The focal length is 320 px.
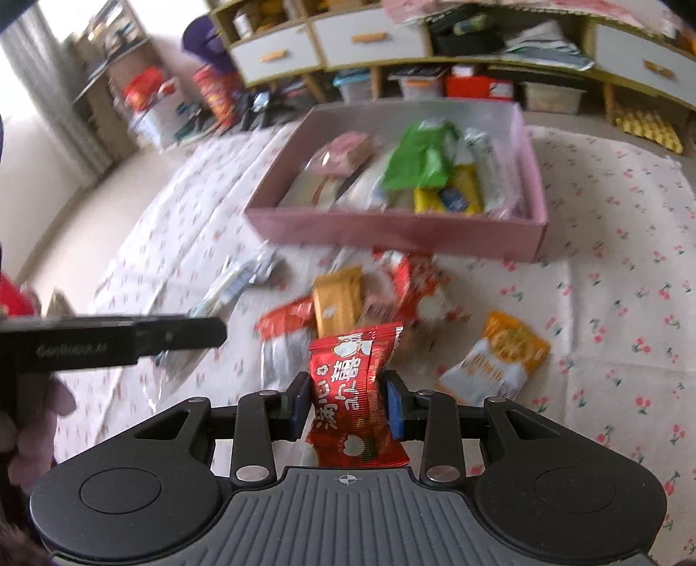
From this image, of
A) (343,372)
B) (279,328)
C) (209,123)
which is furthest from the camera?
(209,123)

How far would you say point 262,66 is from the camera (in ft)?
3.275

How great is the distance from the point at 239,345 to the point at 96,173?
8.214ft

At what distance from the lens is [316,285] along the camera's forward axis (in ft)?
0.844

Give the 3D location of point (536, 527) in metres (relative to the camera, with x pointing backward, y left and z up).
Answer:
(-0.037, -0.031, -0.037)

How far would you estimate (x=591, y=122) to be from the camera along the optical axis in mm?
731

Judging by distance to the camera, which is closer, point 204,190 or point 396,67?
point 204,190

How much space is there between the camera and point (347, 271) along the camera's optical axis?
257 mm

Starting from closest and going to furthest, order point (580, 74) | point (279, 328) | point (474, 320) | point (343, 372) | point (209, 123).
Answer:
point (343, 372)
point (474, 320)
point (279, 328)
point (580, 74)
point (209, 123)

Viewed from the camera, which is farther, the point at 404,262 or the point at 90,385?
the point at 90,385

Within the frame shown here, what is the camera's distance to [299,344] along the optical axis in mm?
224

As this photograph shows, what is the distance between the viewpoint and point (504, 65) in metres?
0.718

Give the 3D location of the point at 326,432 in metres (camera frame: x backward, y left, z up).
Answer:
(-0.117, 0.009, -0.050)

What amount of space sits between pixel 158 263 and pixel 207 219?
8.3cm

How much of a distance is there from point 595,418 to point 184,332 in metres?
0.240

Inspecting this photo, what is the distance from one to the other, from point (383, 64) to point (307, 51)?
0.922 feet

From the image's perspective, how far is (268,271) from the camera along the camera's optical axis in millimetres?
279

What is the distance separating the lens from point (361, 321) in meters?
0.209

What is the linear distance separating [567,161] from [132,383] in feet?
1.682

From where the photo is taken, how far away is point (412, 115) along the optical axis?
1.082 feet

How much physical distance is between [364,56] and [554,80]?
2.065 ft

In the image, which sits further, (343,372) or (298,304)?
(298,304)

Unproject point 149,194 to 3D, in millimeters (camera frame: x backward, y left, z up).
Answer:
(-1292, 959, 508)
